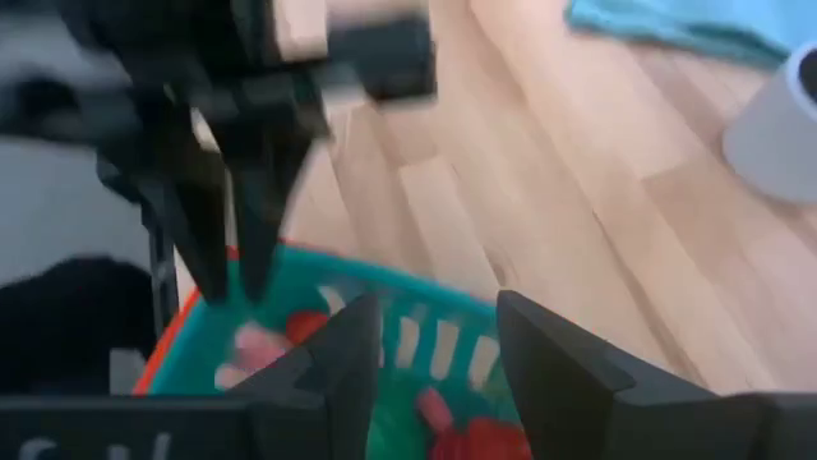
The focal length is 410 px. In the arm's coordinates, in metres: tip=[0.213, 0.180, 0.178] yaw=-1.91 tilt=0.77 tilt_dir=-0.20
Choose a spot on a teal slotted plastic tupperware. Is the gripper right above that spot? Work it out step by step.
Teal slotted plastic tupperware: at (438, 321)
Going straight down, the gripper lands at: (458, 363)
Error right in the picture ~ -0.010 m
Error up in the picture ~ 0.019 m
Picture right, in the arm's axes = (cos(yaw), sin(yaw)) = (cos(-1.91), sin(-1.91)) = (-0.333, -0.943)
Picture up, in the arm's axes = (-sin(yaw), cos(yaw)) = (0.943, -0.333)
Move = error right * picture right + error up * picture up = -0.010 * (-0.333, -0.943) + 0.019 * (0.943, -0.333) = (0.021, 0.003) m
New position = tip + move = (0.213, 0.180) + (0.021, 0.003) = (0.234, 0.183) m
Distance to move = sqrt(0.021**2 + 0.003**2) = 0.021 m
Lined up (within 0.02 m)? 0.021 >= 0.02, so no
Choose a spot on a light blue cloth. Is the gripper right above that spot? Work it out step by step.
Light blue cloth: at (749, 31)
Going straight down, the gripper lands at: (458, 363)
Error right in the picture ~ 0.267 m
Error up in the picture ~ 0.278 m
Picture right, in the arm's axes = (cos(yaw), sin(yaw)) = (cos(-1.91), sin(-1.91)) = (-0.333, -0.943)
Picture up, in the arm's axes = (-sin(yaw), cos(yaw)) = (0.943, -0.333)
Move = error right * picture right + error up * picture up = 0.267 * (-0.333, -0.943) + 0.278 * (0.943, -0.333) = (0.173, -0.344) m
New position = tip + move = (0.213, 0.180) + (0.173, -0.344) = (0.386, -0.164) m
Distance to move = sqrt(0.173**2 + (-0.344)**2) = 0.385 m
Lined up (within 0.02 m)? 0.385 >= 0.02, so no
